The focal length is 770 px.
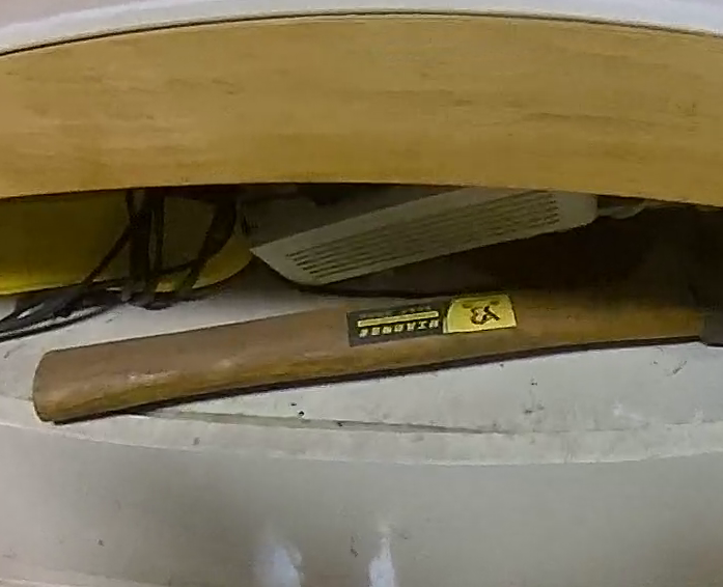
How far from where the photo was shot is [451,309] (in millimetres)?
292

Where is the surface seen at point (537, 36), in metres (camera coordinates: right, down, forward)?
(0.037, -0.059, 0.166)

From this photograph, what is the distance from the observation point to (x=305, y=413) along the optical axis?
296 millimetres

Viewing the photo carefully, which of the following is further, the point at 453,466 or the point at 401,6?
the point at 453,466

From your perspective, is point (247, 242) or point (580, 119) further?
point (247, 242)

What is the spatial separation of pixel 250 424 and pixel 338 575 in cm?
9.1

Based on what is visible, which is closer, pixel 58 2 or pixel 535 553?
pixel 58 2

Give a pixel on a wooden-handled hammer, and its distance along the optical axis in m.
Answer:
(351,355), 0.288 m

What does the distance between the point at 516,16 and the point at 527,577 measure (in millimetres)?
241

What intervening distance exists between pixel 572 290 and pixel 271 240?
127mm

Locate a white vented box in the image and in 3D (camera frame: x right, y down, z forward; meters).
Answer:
(435,229), at (0.028, -0.025, 0.306)

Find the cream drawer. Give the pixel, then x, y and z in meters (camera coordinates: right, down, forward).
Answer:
(351, 516), at (-0.005, 0.088, 0.301)

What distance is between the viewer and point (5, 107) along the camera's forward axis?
0.20 meters

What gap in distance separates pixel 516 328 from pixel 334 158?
0.12m

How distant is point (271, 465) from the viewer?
0.29m

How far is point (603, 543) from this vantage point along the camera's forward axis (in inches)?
11.31

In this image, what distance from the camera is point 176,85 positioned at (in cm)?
19.1

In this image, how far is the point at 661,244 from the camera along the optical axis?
317 mm

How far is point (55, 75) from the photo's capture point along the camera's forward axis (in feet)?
0.64

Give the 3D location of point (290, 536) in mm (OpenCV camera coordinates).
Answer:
(-32, 101, 318)
